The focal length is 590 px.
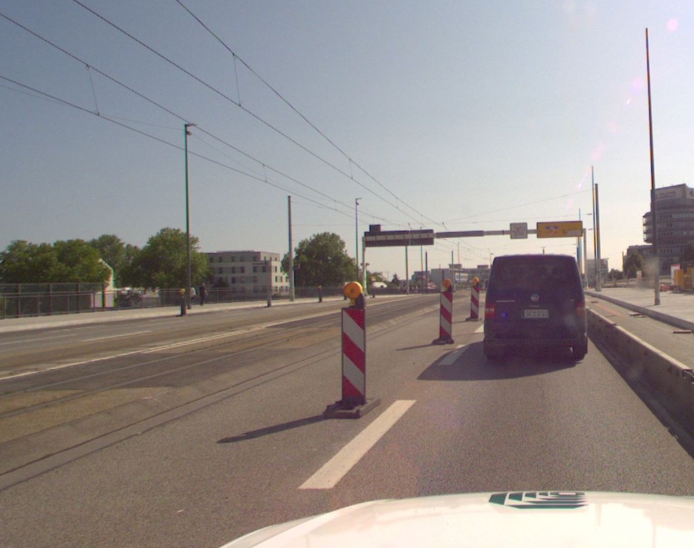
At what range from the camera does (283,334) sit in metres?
15.8

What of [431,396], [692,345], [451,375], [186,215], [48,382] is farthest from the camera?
[186,215]

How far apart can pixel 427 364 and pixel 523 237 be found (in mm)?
64317

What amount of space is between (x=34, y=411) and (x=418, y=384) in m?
4.21

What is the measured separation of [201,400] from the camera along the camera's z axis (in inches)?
321

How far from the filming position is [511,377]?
8.41 meters

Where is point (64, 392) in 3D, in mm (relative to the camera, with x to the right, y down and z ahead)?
(-3303, 1460, 8795)

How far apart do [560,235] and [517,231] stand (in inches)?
213

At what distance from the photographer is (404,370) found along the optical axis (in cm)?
979

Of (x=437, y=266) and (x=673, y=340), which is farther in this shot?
(x=437, y=266)

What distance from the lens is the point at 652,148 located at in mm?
22768

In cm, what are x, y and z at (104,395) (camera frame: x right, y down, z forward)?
(-268, 143, 822)

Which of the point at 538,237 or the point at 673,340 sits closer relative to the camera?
the point at 673,340

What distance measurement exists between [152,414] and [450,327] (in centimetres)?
1072

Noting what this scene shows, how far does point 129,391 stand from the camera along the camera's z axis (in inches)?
333

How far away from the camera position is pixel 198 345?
1389cm

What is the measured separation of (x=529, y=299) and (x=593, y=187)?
48499 millimetres

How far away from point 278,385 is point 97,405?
233cm

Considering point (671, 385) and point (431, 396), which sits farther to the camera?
point (431, 396)

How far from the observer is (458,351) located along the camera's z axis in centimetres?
1181

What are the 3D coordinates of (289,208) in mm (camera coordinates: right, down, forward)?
(-4588, -6038, 58634)

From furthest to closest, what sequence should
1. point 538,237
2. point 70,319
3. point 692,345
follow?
1. point 538,237
2. point 70,319
3. point 692,345

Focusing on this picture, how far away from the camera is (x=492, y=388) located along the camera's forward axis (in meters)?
7.77
